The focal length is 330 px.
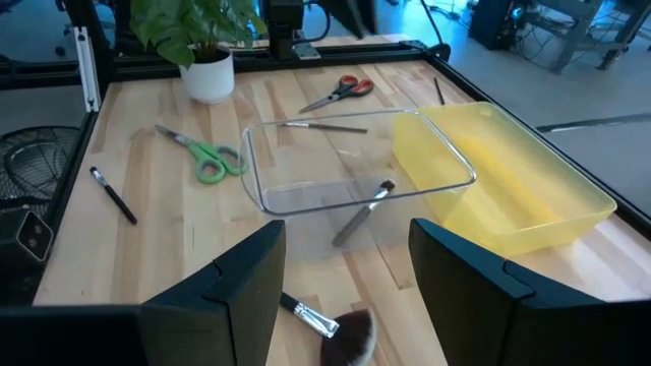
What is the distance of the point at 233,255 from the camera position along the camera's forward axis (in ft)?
0.258

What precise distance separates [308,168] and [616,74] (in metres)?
3.959

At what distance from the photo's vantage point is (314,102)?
2.137 feet

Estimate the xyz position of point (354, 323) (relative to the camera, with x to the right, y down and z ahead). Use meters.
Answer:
(0.030, 0.139, 0.323)

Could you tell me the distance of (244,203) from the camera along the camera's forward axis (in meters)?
0.442

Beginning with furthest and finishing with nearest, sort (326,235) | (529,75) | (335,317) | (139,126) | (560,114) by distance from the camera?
(529,75) → (560,114) → (139,126) → (326,235) → (335,317)

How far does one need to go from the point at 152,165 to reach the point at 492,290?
0.511 metres

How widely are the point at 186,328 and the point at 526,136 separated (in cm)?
57.4

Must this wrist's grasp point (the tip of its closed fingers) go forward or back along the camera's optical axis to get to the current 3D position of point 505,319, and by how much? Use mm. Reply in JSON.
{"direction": "back", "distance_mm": 49}

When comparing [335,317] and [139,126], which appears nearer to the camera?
[335,317]

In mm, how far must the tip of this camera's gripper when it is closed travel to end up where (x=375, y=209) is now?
232

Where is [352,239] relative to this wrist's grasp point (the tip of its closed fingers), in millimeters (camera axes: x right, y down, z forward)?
(23, 51, 287)

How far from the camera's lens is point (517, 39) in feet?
11.217

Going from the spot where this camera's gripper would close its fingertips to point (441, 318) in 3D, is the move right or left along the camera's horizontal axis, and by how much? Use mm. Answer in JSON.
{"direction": "right", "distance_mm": 20}

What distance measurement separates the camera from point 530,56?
130.90 inches

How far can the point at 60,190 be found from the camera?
434 millimetres

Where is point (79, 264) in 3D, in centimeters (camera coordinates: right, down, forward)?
(-26.7, 9.2, 35.9)

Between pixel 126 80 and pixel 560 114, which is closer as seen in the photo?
pixel 126 80

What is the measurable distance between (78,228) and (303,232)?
0.897 ft

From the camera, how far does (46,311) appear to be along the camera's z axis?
0.035m

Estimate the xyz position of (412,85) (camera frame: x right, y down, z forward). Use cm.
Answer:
(19.6, -21.1, 73.4)

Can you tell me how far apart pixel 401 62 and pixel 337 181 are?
48.4 cm

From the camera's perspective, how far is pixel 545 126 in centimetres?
234.2

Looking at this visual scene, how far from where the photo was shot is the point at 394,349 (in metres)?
0.316

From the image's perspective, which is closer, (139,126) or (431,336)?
(431,336)

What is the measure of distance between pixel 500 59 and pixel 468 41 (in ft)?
1.621

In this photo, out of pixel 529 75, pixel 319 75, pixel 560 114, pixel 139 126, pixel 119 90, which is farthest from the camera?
pixel 529 75
